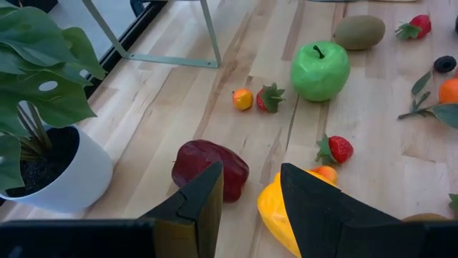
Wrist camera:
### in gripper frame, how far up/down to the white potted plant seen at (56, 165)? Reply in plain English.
The up/down move of the end effector in its own frame that lines it up with the white potted plant seen at (56, 165) is 6.6 cm down.

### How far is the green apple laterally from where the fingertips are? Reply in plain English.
Seen from the wrist camera, the green apple is offset from the fingertips by 9.8 cm right.

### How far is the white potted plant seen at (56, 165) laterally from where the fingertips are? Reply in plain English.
Seen from the wrist camera, the white potted plant is offset from the fingertips by 20.2 cm left.

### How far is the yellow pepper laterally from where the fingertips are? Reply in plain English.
Seen from the wrist camera, the yellow pepper is offset from the fingertips by 2.5 cm right.

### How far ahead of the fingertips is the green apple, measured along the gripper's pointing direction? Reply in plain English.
The gripper's remaining advance to be level with the green apple is 19.4 cm.

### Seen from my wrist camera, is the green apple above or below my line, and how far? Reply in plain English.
Viewed through the wrist-mounted camera, the green apple is displaced vertically from the gripper's boresight by 2.9 cm up.

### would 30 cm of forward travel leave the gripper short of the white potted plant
no

